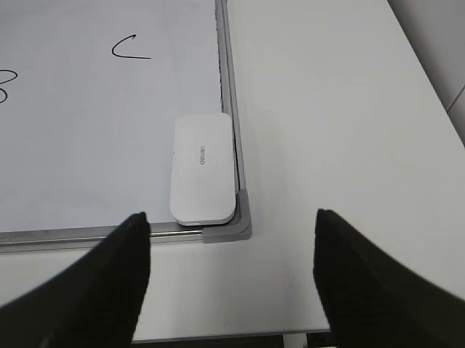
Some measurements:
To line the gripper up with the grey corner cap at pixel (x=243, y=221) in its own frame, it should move 1.5 cm to the right and 11.2 cm down.
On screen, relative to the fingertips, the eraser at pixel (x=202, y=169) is higher.
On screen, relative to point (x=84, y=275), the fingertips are higher.
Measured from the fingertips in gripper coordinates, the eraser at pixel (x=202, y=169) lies 2.4 cm to the left, 8.1 cm down and 21.9 cm forward.
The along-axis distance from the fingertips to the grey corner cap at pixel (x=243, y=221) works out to 17.3 cm.
